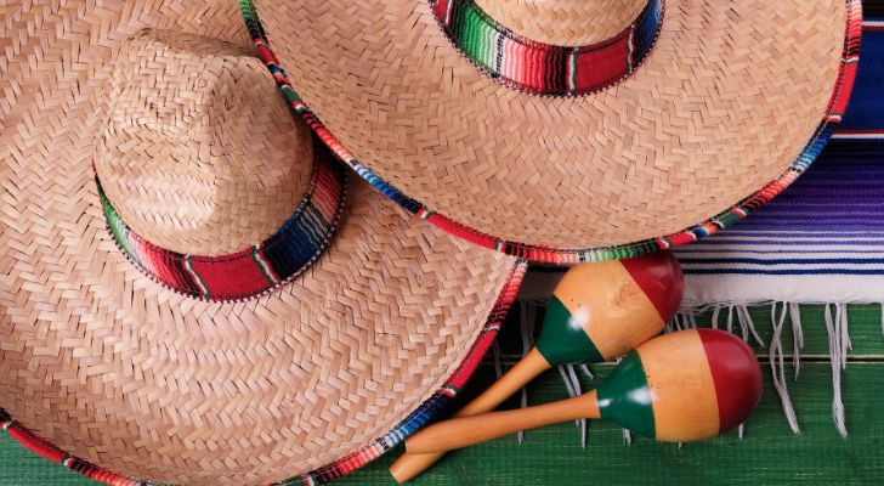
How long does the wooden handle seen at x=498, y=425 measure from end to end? 6.2 inches
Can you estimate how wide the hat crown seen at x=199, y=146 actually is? 6.8 inches
